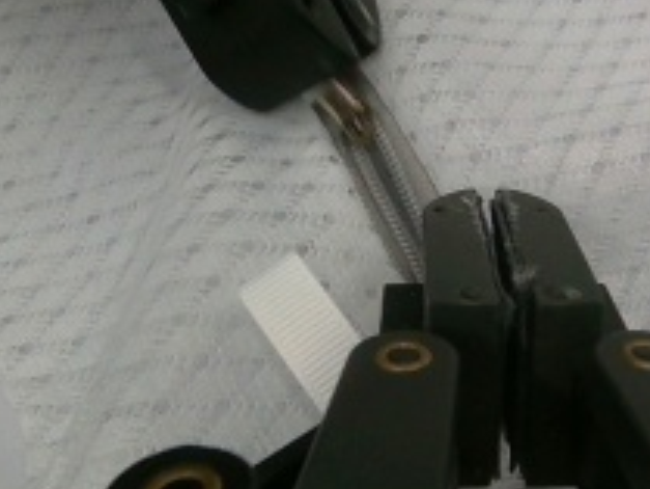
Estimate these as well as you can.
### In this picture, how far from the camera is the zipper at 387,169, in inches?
4.8 in

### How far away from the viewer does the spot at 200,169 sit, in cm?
12.9 cm

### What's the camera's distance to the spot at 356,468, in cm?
5.5 cm

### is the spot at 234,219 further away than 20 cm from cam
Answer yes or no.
no

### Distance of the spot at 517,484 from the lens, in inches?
3.5 in

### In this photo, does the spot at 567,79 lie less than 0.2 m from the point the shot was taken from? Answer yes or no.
yes

